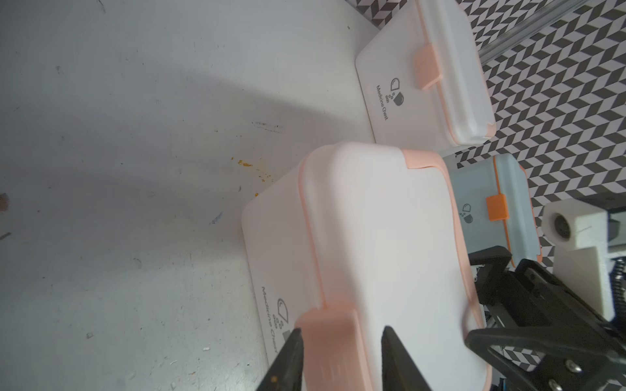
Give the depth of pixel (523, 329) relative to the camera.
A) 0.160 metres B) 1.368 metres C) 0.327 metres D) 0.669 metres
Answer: A) 0.160 metres
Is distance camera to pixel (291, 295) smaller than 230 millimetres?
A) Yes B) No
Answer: A) Yes
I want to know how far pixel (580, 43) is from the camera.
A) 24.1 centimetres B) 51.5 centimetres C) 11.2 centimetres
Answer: B) 51.5 centimetres
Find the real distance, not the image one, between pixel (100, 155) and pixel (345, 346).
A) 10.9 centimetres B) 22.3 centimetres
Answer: B) 22.3 centimetres
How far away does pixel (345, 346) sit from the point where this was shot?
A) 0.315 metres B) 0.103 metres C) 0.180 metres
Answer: B) 0.103 metres
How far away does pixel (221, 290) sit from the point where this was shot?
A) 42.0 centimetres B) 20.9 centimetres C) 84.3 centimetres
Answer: B) 20.9 centimetres
